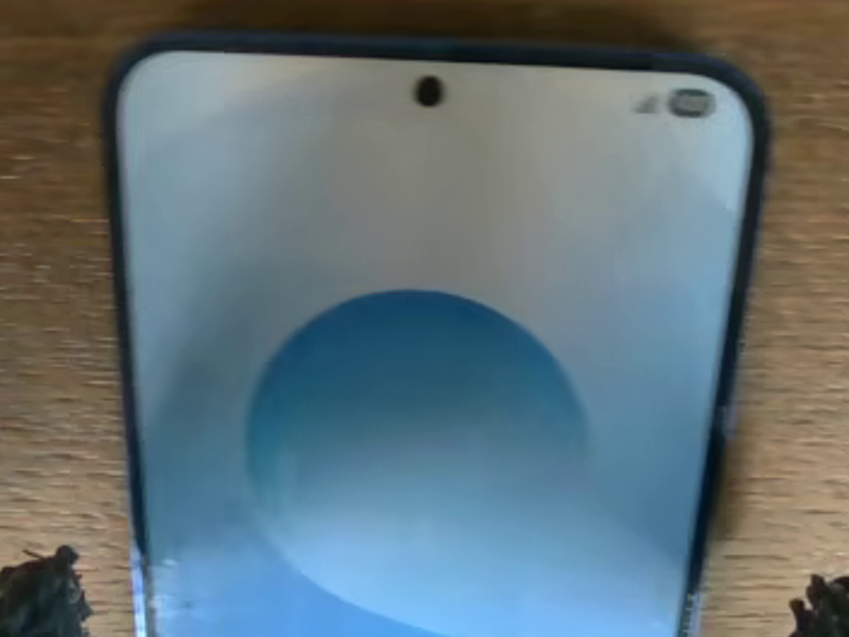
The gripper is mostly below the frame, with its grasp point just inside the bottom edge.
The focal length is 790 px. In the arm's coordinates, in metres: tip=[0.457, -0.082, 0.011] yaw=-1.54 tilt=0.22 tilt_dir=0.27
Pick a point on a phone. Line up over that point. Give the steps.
Phone: at (437, 223)
Where the gripper would land: (454, 572)
Offset right in the image: about -0.003 m
Offset up in the image: about 0.046 m
Image right, in the arm's axes = (cos(yaw), sin(yaw)) = (cos(-1.54), sin(-1.54)) = (0.031, -1.000)
Image up, in the arm's axes = (-sin(yaw), cos(yaw)) = (1.000, 0.031)
Move = offset right * image right + offset up * image up = -0.003 * (0.031, -1.000) + 0.046 * (1.000, 0.031) = (0.046, 0.004) m
Goal = tip + move = (0.457, -0.082) + (0.046, 0.004) = (0.503, -0.078) m
Length of the move = sqrt(0.046^2 + 0.004^2) = 0.046 m
Lined up before the move (within 0.02 m)? 0.046 >= 0.02, so no
